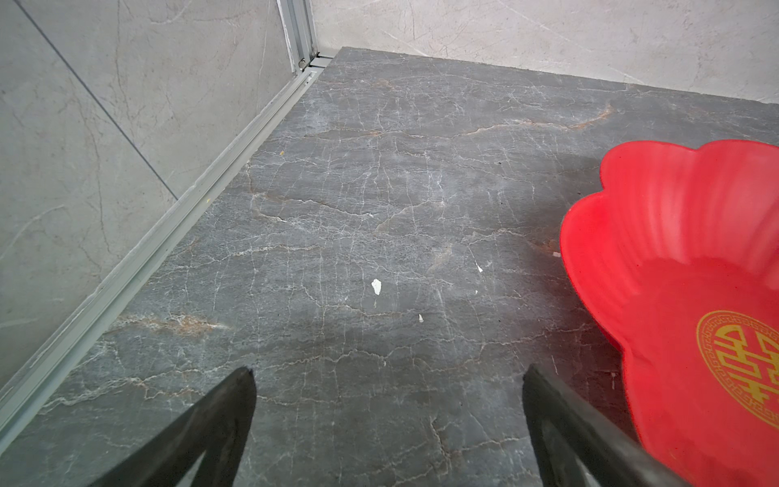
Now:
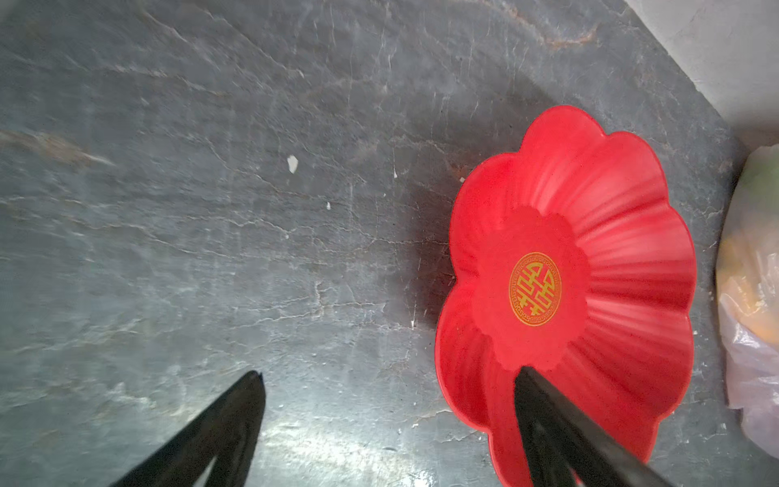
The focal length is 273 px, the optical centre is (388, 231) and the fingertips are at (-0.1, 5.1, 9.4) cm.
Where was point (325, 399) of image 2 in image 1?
out of view
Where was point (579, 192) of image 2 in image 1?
[714, 223]
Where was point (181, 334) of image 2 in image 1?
out of view
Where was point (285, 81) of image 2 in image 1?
[359, 224]
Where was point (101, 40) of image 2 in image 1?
[231, 239]
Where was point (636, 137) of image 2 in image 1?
[735, 141]
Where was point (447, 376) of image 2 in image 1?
out of view
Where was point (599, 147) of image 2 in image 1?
[697, 164]
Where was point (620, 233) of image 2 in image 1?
out of view
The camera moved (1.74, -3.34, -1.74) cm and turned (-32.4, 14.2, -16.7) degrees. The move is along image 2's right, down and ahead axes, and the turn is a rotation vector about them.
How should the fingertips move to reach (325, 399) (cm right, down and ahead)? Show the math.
In image 1: out of view, so can't triangulate
Depth ≈ 18.0 cm
Right of the camera ≈ -4.2 cm
Down from the camera ≈ 10.4 cm
From the fingertips = (right, down, depth) − fingertips = (-4.2, 10.4, 18.0) − (-0.1, 5.1, 9.4) = (-4.1, 5.3, 8.6) cm
Would closing now pinch that exact spot? no
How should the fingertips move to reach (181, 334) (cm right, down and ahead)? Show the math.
In image 1: out of view, so can't triangulate
Depth ≈ 15.6 cm
Right of the camera ≈ -11.9 cm
Down from the camera ≈ 5.5 cm
From the fingertips = (right, down, depth) − fingertips = (-11.9, 5.5, 15.6) − (-0.1, 5.1, 9.4) = (-11.8, 0.4, 6.2) cm
Would closing now pinch that exact spot? no
